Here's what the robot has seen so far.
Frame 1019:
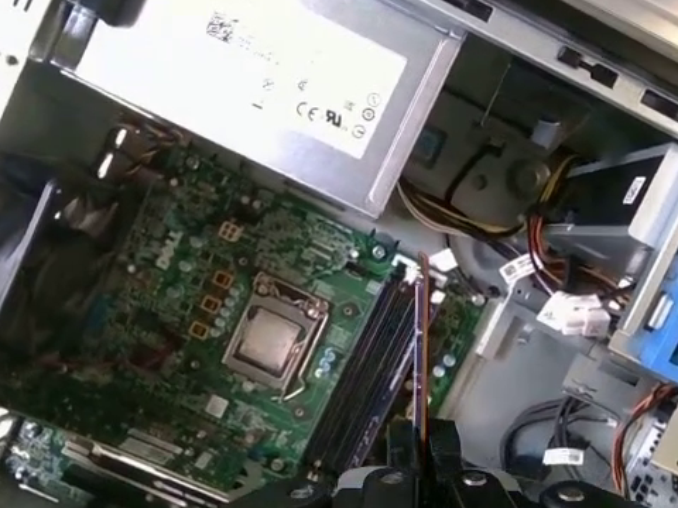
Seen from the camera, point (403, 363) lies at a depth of 14 in.
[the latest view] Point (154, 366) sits 15 in from the camera.
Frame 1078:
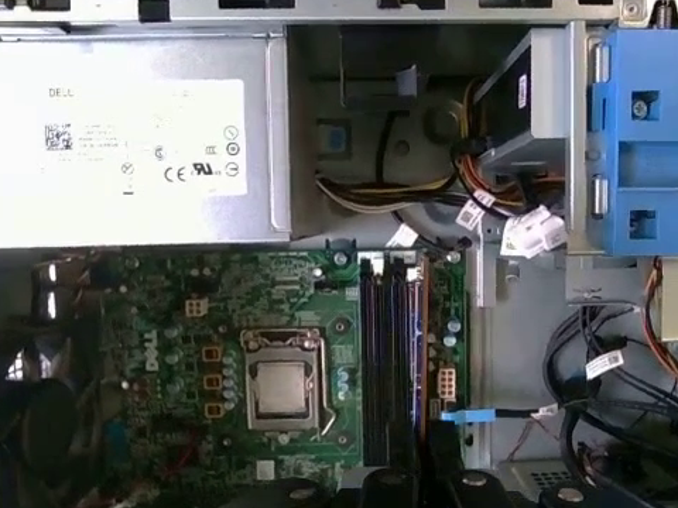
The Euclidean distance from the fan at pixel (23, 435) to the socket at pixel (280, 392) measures 6 in.
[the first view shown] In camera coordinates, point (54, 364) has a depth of 14 in.
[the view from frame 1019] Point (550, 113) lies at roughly 9 in from the camera.
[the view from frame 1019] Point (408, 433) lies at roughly 6 in from the camera.
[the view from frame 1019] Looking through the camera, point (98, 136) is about 11 in away.
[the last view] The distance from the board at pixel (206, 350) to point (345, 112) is 7 in.
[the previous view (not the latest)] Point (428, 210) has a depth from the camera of 14 in.
